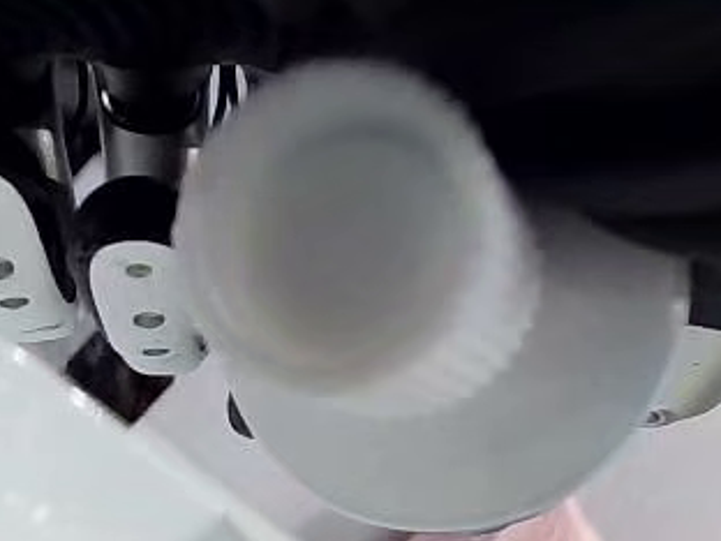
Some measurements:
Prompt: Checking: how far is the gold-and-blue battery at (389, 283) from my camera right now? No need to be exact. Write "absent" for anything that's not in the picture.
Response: absent

